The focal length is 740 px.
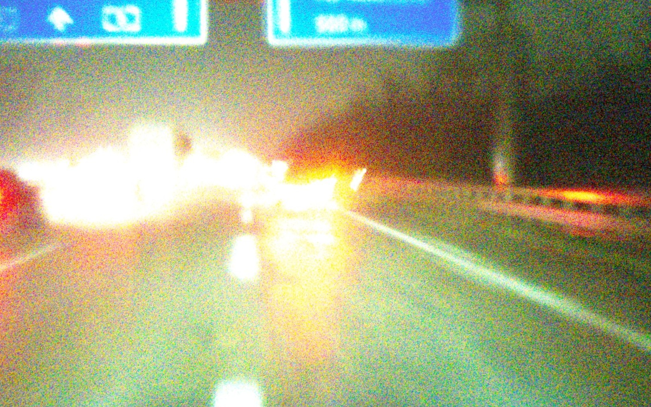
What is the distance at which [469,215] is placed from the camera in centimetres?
2416

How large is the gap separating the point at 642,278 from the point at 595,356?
5.39 m

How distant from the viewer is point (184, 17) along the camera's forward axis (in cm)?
2300

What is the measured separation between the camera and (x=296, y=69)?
77.4 feet

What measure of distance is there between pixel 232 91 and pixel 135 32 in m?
3.49

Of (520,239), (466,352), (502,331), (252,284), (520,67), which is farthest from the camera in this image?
(520,67)

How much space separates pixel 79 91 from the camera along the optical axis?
2306cm

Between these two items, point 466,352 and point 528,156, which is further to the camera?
point 528,156

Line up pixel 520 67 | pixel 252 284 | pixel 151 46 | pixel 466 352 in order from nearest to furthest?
pixel 466 352 → pixel 252 284 → pixel 151 46 → pixel 520 67

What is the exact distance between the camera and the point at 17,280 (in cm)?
1002

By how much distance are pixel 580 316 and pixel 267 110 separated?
16.4 meters

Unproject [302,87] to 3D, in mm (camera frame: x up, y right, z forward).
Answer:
(3547, -743, 23706)

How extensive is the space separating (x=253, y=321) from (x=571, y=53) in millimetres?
25728

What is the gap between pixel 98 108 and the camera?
909 inches

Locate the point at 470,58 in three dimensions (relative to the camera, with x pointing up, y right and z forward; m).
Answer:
(4.44, 4.65, 23.92)

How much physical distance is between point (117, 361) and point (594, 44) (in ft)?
92.3

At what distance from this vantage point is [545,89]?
97.6 feet

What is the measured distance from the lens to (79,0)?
22645mm

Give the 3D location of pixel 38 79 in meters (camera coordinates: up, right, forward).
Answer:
(3.74, -9.07, 22.96)

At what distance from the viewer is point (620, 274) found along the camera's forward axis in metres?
12.0

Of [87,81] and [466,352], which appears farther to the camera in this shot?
[87,81]

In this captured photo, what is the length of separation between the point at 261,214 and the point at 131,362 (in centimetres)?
1797

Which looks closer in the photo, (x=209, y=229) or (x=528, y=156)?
(x=209, y=229)
